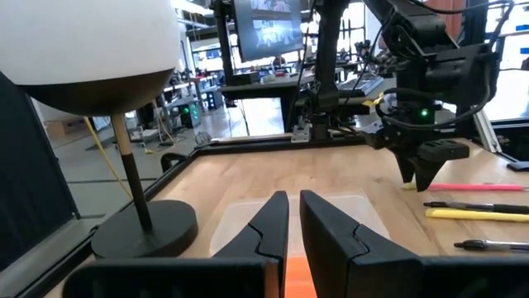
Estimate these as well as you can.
Prompt: For alignment with the black pen seen at column 502, row 208, is a rightward move of the end effector required?
Response: yes

Prompt: Self-check: in my camera frame, up or down to aim at the black pen seen at column 502, row 208?
Response: down

Prompt: The black pen seen at column 502, row 208 — depth? Answer in millimetres.
Response: approximately 375 millimetres

